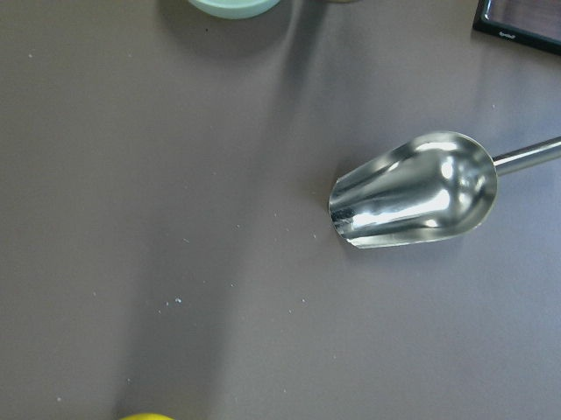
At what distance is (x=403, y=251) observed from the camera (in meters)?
0.40

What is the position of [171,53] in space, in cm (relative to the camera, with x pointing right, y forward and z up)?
(-11.0, 40.4, 15.5)

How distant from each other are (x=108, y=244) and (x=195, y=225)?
3.34 inches

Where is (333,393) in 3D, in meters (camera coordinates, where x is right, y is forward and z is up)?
(0.049, 0.384, -0.175)

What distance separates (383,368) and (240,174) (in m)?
0.23

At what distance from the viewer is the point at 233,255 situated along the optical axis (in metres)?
0.39

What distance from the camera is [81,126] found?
0.39 m

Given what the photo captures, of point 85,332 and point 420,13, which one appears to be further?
point 420,13

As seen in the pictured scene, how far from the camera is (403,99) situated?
0.41 metres

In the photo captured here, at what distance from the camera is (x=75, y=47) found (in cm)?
40.0

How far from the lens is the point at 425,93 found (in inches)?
16.14

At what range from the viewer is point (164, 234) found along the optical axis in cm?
39.0

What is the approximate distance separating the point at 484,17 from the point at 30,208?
0.49 m

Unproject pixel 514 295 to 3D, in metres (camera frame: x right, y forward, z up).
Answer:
(0.229, 0.397, -0.085)

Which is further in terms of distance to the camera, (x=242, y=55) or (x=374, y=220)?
(x=242, y=55)

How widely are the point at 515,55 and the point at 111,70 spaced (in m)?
0.41

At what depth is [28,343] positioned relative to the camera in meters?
0.38

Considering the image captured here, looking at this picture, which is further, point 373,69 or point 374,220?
point 373,69

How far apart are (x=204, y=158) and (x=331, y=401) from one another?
0.26 m

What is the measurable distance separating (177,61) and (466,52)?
11.57 inches

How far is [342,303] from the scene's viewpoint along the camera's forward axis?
39.1 centimetres
